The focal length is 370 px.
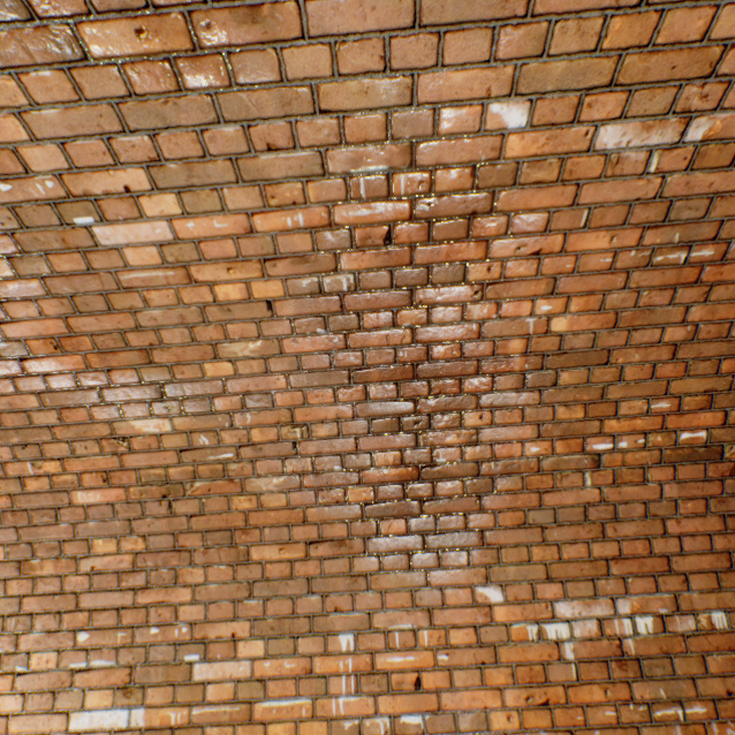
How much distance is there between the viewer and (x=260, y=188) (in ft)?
4.43

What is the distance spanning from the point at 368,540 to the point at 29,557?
1.85 meters

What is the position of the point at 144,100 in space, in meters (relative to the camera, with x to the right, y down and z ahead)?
(-0.69, -0.83, 1.15)

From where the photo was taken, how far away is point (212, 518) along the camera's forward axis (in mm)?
1983

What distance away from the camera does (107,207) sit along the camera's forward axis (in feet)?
4.52

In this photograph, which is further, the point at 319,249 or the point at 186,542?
the point at 186,542

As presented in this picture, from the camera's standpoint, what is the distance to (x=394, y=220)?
1445 mm

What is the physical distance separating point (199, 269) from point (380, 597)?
1835 mm

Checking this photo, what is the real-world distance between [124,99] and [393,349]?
1.30 metres

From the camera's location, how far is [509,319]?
170cm

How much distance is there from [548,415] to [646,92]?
4.33 ft

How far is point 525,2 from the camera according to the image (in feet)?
3.31

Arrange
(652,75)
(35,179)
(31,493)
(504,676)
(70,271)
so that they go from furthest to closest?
(31,493), (504,676), (70,271), (35,179), (652,75)

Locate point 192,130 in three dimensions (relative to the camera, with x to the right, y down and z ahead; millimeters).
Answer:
(-574, -779, 1212)

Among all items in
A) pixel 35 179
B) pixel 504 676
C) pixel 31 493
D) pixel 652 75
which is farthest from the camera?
pixel 31 493

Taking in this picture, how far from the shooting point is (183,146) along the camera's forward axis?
125cm

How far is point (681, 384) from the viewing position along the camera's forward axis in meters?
1.83

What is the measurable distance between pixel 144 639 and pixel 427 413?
1.91 metres

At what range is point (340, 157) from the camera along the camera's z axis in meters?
1.29

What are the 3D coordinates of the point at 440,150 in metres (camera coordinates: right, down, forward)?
(0.25, -0.76, 1.28)

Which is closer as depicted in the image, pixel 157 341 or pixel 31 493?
pixel 157 341

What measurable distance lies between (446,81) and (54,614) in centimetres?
305
